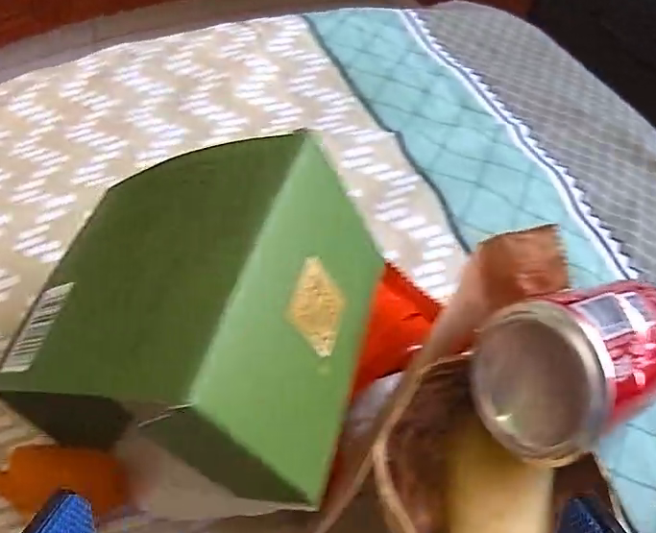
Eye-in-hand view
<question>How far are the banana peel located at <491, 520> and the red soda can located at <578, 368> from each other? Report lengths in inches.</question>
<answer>2.6 in</answer>
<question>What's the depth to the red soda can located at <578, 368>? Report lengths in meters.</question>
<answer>0.165 m</answer>
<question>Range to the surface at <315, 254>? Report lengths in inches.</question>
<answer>6.7 in</answer>
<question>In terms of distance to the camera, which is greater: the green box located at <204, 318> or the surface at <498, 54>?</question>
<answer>The surface at <498, 54></answer>
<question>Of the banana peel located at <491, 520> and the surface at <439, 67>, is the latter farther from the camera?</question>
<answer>Yes</answer>
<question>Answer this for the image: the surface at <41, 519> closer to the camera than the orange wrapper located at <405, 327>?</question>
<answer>Yes</answer>
